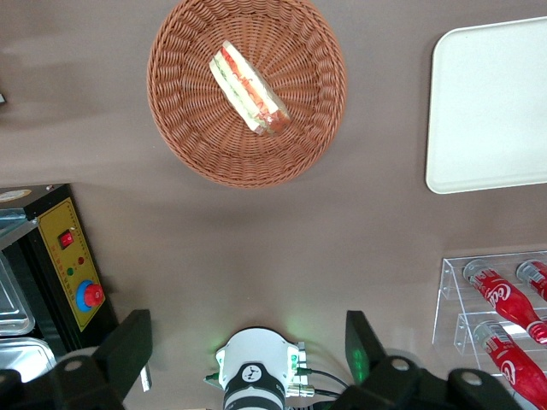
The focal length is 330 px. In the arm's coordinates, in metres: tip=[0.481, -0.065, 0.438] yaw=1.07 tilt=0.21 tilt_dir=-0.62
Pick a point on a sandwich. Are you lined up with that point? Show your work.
Sandwich: at (249, 90)
Spot straight below the gripper: (272, 147)
Offset right in the image ≈ -0.028 m
Offset up in the image ≈ 0.094 m
Image right, in the arm's axes = (cos(yaw), sin(yaw)) = (cos(1.07), sin(1.07)) = (0.480, 0.877)
Image up, in the arm's axes = (-sin(yaw), cos(yaw)) = (-0.877, 0.480)
Move = offset right × image right + offset up × image up = -0.028 × (0.480, 0.877) + 0.094 × (-0.877, 0.480) = (-0.096, 0.021) m
New position = tip + move = (0.481, -0.065) + (-0.096, 0.021) = (0.385, -0.044) m
Length of the move = √((-0.096)² + 0.021²) = 0.098 m
Lined up (within 0.02 m)? 0.098 ≥ 0.02, so no
